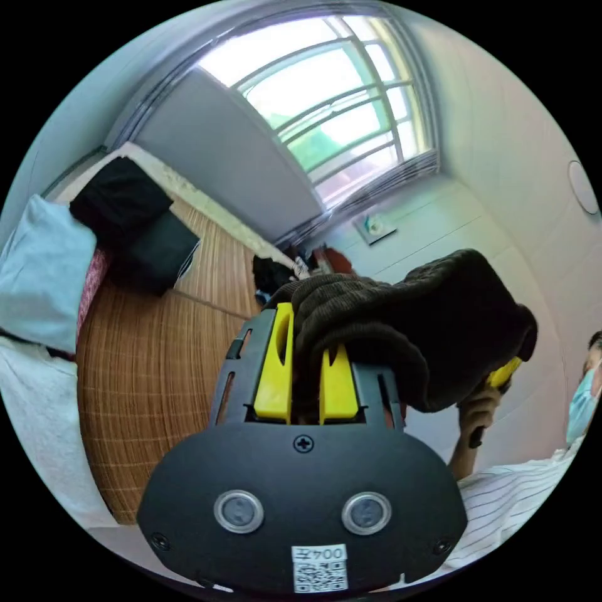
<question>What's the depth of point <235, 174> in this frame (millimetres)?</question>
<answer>It's about 1647 mm away.</answer>
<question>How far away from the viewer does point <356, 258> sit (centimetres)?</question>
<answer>Its depth is about 250.7 cm.</answer>
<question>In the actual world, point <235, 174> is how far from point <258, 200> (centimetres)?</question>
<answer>Around 50.1 cm, point to point.</answer>
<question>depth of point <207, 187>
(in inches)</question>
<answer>Roughly 64.4 in.</answer>
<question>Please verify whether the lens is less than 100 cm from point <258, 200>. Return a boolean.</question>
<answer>false</answer>
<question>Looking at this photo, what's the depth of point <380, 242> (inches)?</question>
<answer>Estimated at 92.6 in.</answer>
